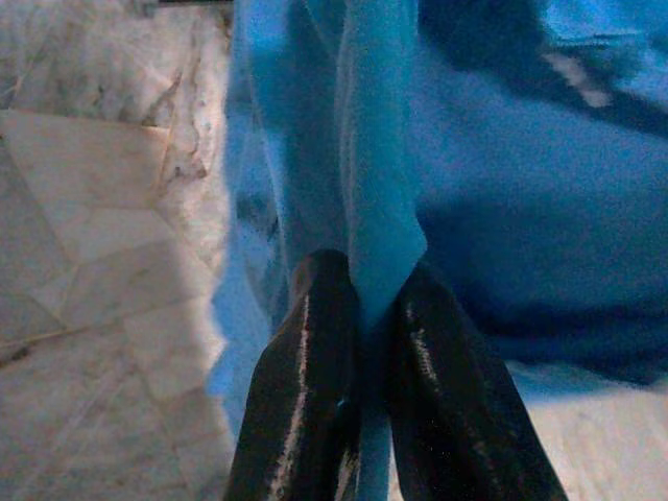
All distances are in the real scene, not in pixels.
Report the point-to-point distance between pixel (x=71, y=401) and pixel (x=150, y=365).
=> 11.6 cm.
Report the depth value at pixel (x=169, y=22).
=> 103.8 cm.
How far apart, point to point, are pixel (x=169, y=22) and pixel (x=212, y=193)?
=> 51.9 cm.
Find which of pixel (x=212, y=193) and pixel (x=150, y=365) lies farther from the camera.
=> Pixel (x=212, y=193).
